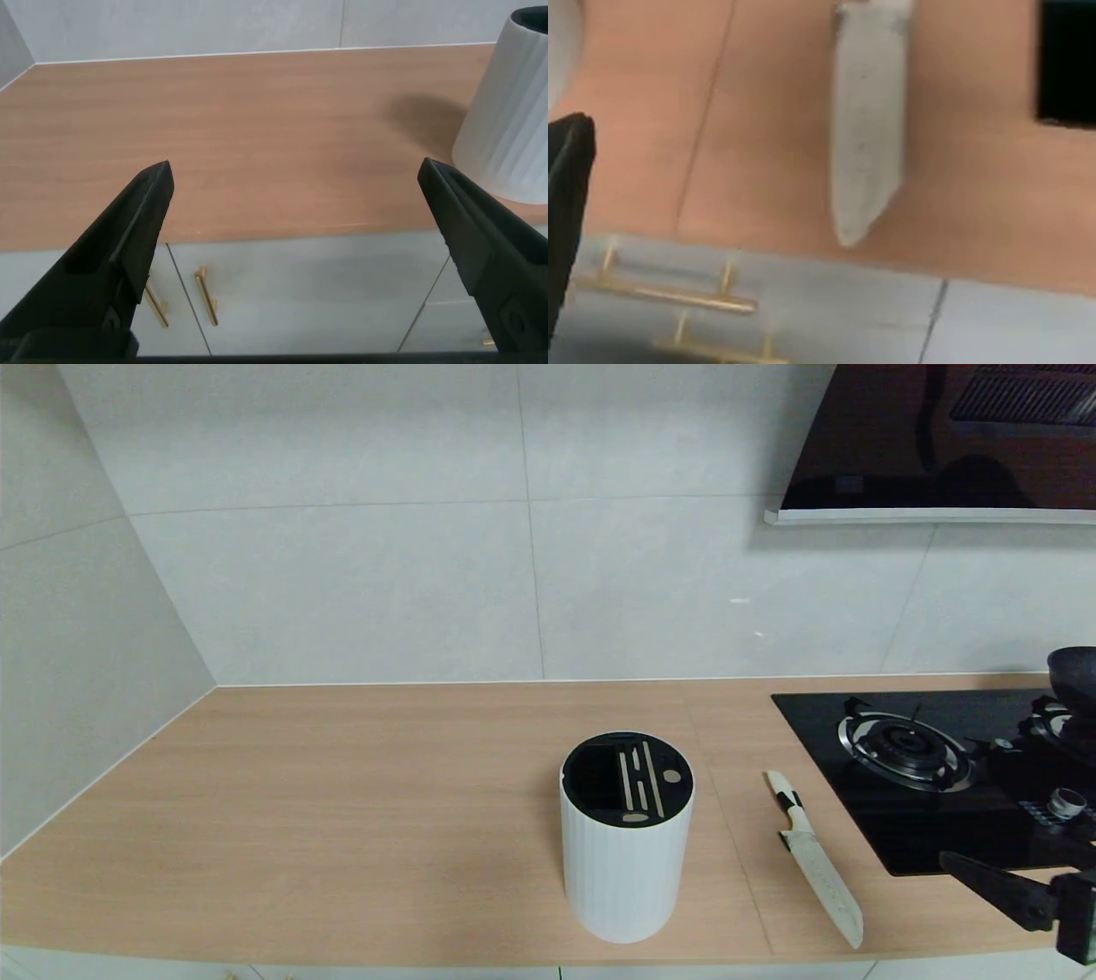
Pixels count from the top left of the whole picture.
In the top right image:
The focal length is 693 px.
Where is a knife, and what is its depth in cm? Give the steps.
Location: (873, 113)
Endpoints: (835, 52), (906, 59)
Apparent size = √((906 - 835)² + (59 - 52)²) = 71 px
Actual size ≈ 4.6 cm
Distance from the camera = focal length · actual size / apparent size = 693 · 4.6 / 71 = 44.9 cm
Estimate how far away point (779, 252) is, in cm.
40.7
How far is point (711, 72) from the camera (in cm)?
45.2
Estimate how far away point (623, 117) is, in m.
0.444
